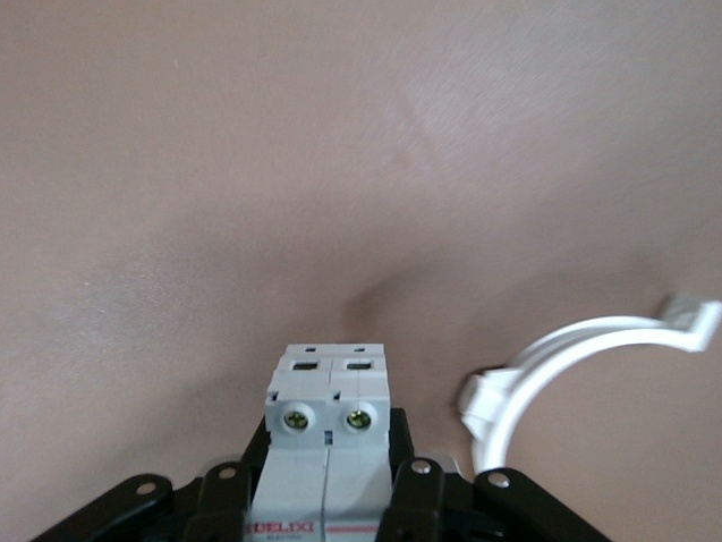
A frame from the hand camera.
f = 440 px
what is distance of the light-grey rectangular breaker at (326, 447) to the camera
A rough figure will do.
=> Depth: 13 cm.
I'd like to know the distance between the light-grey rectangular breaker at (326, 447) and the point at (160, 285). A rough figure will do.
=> I get 12 cm.
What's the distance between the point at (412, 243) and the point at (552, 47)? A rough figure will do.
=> approx 10 cm
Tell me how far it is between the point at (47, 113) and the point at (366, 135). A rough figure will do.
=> It's about 14 cm.
